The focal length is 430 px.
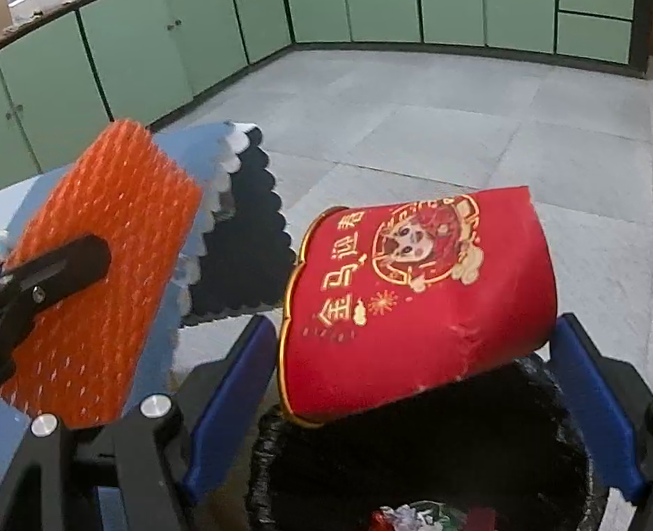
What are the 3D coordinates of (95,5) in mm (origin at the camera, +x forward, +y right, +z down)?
(1439, -1102, -1067)

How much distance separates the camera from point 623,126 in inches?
46.73

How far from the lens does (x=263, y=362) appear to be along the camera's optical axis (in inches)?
4.37

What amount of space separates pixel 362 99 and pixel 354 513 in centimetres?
159.3

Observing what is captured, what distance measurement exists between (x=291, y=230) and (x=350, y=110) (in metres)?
0.750

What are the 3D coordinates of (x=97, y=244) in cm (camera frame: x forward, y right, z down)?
(14.8, -8.9, -0.5)

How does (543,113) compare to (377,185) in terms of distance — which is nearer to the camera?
(377,185)

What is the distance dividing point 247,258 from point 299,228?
0.493 metres

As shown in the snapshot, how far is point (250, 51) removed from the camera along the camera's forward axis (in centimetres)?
226.6

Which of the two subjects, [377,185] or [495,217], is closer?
[495,217]

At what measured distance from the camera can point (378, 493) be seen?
0.532 metres

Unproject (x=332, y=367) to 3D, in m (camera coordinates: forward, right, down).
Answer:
(0.110, 0.001, 0.027)

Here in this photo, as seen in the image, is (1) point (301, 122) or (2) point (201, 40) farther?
(2) point (201, 40)

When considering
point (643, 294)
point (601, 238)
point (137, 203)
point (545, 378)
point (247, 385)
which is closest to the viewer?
point (247, 385)

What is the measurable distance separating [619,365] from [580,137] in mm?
1418

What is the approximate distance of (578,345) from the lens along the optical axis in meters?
0.087

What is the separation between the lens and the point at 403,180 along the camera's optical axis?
1216 mm

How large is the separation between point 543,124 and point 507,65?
2.148 feet

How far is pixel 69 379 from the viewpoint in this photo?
0.139 meters

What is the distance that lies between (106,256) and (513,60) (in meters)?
2.142

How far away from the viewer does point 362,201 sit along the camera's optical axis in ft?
3.872

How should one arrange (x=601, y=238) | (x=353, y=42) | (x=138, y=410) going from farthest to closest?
1. (x=353, y=42)
2. (x=601, y=238)
3. (x=138, y=410)

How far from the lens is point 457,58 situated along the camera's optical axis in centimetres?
190.0
